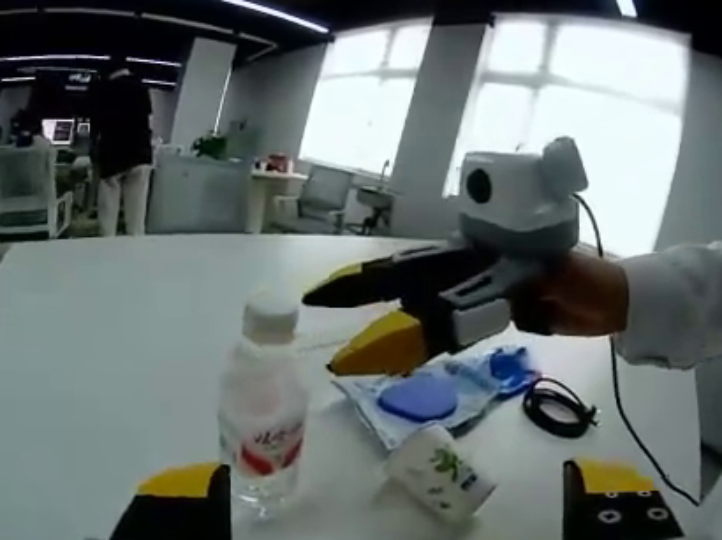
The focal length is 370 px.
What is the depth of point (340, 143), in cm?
388.3
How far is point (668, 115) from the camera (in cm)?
175.3
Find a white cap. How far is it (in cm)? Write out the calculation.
Pixel: (270, 317)
Edges: (271, 292), (271, 343)
Size in the image = 343 - 292 = 51 px
Real size ≈ 2.9 cm
Distance from the camera = focal length × real size / size in the image = 370 × 2.9 / 51 = 21.0 cm
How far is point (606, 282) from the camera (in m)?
0.228
